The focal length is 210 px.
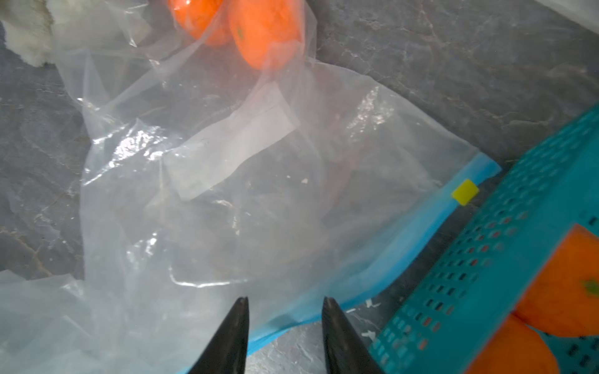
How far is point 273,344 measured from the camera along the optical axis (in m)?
0.175

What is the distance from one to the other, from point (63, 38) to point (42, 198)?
6.59 inches

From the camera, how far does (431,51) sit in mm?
213

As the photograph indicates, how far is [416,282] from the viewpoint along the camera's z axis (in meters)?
0.174

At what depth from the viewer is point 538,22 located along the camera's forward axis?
0.211 m

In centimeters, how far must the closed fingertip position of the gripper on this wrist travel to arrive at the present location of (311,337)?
10.3

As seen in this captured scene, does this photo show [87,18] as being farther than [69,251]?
Yes

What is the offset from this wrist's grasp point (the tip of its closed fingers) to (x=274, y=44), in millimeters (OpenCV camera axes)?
(-16, -186, 118)

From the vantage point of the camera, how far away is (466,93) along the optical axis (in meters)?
0.202

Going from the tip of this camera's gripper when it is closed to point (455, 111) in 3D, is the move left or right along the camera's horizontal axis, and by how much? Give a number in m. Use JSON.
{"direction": "right", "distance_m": 0.159}

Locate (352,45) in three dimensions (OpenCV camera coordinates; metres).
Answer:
(0.066, -0.139, 0.220)

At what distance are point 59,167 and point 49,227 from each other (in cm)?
5.8

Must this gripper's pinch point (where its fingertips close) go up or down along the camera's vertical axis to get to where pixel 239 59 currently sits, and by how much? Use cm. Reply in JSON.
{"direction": "up", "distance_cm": 17.3}

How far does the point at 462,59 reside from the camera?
0.686ft

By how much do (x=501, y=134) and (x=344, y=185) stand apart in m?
0.153

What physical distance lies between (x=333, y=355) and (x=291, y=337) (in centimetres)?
10.5

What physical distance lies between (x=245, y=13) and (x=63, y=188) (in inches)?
9.69

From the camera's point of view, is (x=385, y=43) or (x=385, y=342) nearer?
(x=385, y=342)

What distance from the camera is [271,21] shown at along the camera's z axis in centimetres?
20.2

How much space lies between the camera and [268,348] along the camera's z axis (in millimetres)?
174

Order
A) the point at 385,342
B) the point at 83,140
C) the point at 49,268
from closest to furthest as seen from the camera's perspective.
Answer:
the point at 385,342 → the point at 49,268 → the point at 83,140

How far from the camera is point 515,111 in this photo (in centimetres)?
19.6

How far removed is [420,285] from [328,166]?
0.116 meters

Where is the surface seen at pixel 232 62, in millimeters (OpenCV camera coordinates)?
(-58, -119, 216)

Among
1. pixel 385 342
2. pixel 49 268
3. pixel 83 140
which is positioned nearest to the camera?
pixel 385 342

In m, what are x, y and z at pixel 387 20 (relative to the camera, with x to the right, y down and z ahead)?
(0.104, -0.166, 0.223)

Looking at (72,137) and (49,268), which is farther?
(72,137)
